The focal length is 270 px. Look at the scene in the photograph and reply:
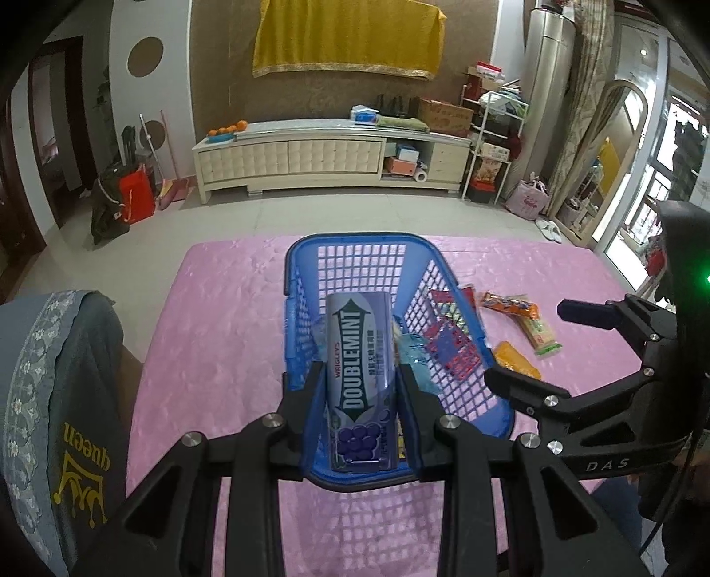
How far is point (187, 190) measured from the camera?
4.820ft

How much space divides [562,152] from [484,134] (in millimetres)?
689

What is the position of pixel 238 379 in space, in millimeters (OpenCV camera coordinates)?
(-146, 98, 297)

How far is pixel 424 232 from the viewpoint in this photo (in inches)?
51.64

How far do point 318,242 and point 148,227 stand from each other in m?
1.541

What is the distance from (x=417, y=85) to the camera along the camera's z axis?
134.2cm

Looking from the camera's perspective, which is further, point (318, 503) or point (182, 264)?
point (182, 264)

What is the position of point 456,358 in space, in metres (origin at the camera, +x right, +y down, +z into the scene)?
(0.097, 0.060, 0.255)

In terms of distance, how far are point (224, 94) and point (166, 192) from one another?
0.734 m

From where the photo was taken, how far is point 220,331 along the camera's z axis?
0.340 meters

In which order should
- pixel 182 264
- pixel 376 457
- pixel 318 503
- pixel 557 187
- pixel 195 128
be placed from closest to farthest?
1. pixel 376 457
2. pixel 318 503
3. pixel 182 264
4. pixel 195 128
5. pixel 557 187

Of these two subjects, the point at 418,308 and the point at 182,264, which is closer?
the point at 418,308

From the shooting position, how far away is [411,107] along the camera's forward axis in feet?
4.764

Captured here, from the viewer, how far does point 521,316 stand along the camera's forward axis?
15.54 inches

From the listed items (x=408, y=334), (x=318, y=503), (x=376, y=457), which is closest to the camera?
(x=376, y=457)

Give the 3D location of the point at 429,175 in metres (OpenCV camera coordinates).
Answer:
(0.438, -0.772, 1.541)

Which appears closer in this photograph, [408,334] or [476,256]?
[408,334]

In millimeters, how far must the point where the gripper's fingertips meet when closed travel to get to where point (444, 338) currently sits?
175

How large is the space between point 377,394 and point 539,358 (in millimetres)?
379

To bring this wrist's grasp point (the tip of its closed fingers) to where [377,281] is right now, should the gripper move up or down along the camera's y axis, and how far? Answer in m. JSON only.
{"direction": "up", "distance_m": 0.056}

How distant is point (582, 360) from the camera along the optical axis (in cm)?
35.1

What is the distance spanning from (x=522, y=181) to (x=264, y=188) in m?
1.679

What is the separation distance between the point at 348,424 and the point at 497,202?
79.28 inches

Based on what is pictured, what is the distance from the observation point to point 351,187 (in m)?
1.568

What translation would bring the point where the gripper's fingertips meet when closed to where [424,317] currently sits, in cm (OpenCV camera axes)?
(8.0, -1.2, 19.6)

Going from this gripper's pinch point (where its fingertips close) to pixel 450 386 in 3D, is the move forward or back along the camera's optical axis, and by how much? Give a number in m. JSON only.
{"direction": "forward", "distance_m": 0.131}

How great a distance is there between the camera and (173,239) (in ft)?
3.727
